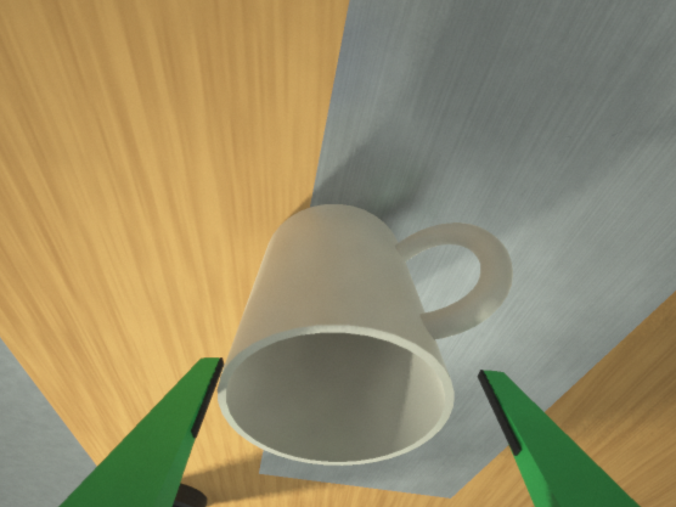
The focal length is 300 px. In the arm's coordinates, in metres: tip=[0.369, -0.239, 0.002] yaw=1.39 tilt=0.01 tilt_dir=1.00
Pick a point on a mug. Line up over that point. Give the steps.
Mug: at (349, 373)
Going straight down, the gripper lands at: (343, 264)
Offset right in the picture ≈ 0.004 m
Offset up in the picture ≈ -0.043 m
Picture right, in the arm's axes = (cos(yaw), sin(yaw)) = (cos(1.39), sin(1.39)) = (0.180, 0.984)
Picture up, in the arm's axes = (-sin(yaw), cos(yaw)) = (-0.984, 0.180)
Move = offset right × picture right + offset up × picture up = 0.004 × (0.180, 0.984) + (-0.043) × (-0.984, 0.180) = (0.043, -0.004) m
Goal = tip + move = (0.369, -0.239) + (0.043, -0.004) = (0.412, -0.243) m
Distance to move = √(0.043² + (-0.004)²) = 0.043 m
Already lined up (within 0.02 m)? 0.043 ≥ 0.02, so no
